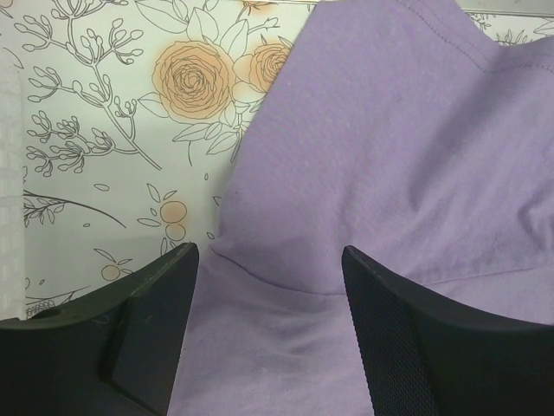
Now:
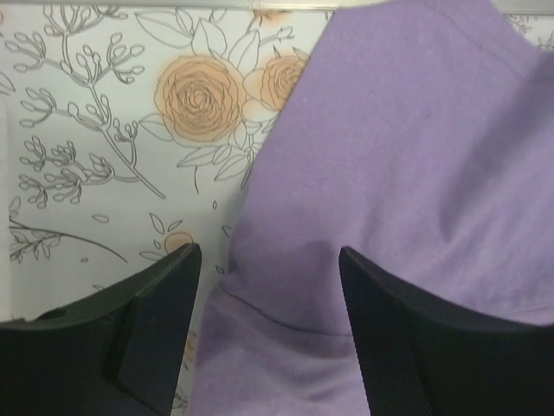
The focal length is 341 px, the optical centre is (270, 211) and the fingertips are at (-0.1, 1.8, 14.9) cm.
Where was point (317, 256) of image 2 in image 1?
[299, 224]
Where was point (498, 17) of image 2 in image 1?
[460, 14]
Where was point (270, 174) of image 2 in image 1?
[257, 150]
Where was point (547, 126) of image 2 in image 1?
[502, 112]
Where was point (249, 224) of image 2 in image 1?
[237, 195]
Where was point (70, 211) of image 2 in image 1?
[74, 179]
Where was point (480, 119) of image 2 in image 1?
[445, 104]
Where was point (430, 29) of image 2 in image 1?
[401, 22]
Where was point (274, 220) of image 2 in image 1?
[260, 191]
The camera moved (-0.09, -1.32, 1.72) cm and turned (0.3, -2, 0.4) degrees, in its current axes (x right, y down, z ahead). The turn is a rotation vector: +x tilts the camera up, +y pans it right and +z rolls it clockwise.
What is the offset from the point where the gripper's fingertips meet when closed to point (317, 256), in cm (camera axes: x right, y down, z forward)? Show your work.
Same point in image 1: (299, 224)
Lens distortion: small
With the camera's turn undone = (299, 224) rotated by (-0.3, 2, -0.4) degrees = (311, 226)
Disparity in y = 226 - 256 = -30 px
Pixels from centre = 226 - 211 = 15 px
Depth = (focal length * move down - pixels from centre * move ahead) / disparity = (341 * (-1.32) - 15 * 1.72) / (-30) = (-450.12 - 25.8) / (-30) = -475.92 / (-30) = 15.9 cm
Right of the camera = (x - centre x) * depth / focal length = (317 - 270) * 15.9 / 341 = 2.2 cm
Down from the camera = (y - centre y) * depth / focal length = (256 - 211) * 15.9 / 341 = 2.1 cm
From the fingertips = (right, down, depth) - fingertips = (2.2, 2.1, 15.9) - (-0.1, 1.8, 14.9) = (2.3, 0.3, 1.0) cm
Between the fingers? maybe
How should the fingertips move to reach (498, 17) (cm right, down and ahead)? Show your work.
Same point in image 1: (460, 14)
Lens distortion: small
With the camera's turn undone = (460, 14) rotated by (-0.3, 2, -0.4) degrees = (474, 11)
Disparity in x = 474 - 498 = -24 px
Pixels from centre = 474 - 270 = 204 px
Depth = (focal length * move right - pixels from centre * move ahead) / disparity = (341 * (-0.09) - 204 * 1.72) / (-24) = (-30.69 - 350.88) / (-24) = -381.57 / (-24) = 15.9 cm
Right of the camera ≈ 10.8 cm
Down from the camera ≈ -9.2 cm
From the fingertips = (right, down, depth) - fingertips = (10.8, -9.2, 15.9) - (-0.1, 1.8, 14.9) = (10.9, -11.0, 1.0) cm
Between the fingers? no
